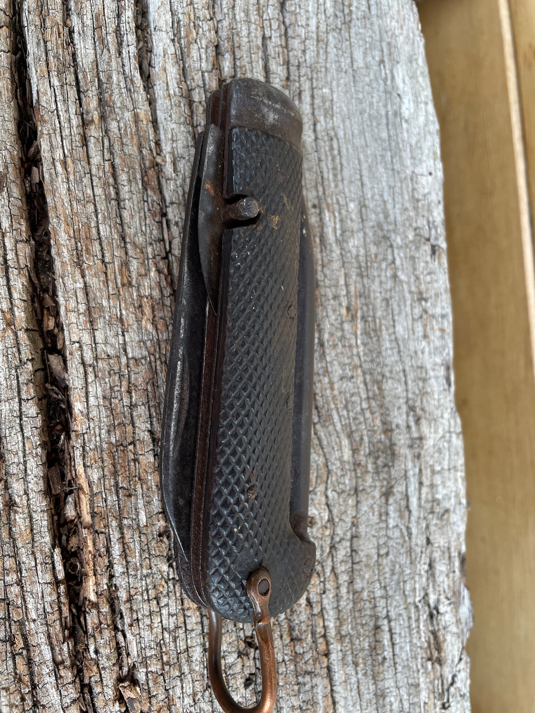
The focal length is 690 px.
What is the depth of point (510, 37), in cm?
20.0
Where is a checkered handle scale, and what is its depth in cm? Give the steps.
Location: (257, 385)
Edges: (246, 620), (264, 132)
Span in pixels = sqrt((264 - 246)^2 + (620 - 132)^2) = 488 px
True span ≈ 10.2 cm
Depth = focal length * true span / span in pixels = 690 * 10.2 / 488 = 14.4 cm
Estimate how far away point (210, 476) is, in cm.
14.0
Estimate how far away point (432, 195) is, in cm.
19.5
